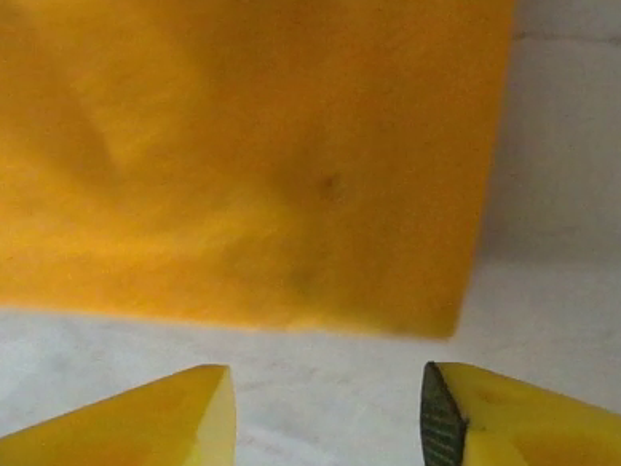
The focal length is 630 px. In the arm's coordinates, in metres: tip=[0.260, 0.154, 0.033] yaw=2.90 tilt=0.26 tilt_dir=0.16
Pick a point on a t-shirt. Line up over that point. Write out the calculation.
T-shirt: pixel (166, 48)
Spot straight below the gripper: (353, 308)
Error right in the picture ≈ -0.027 m
Error up in the picture ≈ 0.045 m
Picture right, in the arm's axes = (cos(yaw), sin(yaw)) = (cos(2.90), sin(2.90)) = (-0.971, 0.239)
Picture up, in the arm's axes = (-sin(yaw), cos(yaw)) = (-0.239, -0.971)
Move = error right × picture right + error up × picture up = -0.027 × (-0.971, 0.239) + 0.045 × (-0.239, -0.971) = (0.015, -0.050) m
New position = tip + move = (0.260, 0.154) + (0.015, -0.050) = (0.275, 0.104) m
Distance to move = √(0.015² + (-0.050)²) = 0.052 m
Already lined up (within 0.02 m)? 0.052 ≥ 0.02, so no
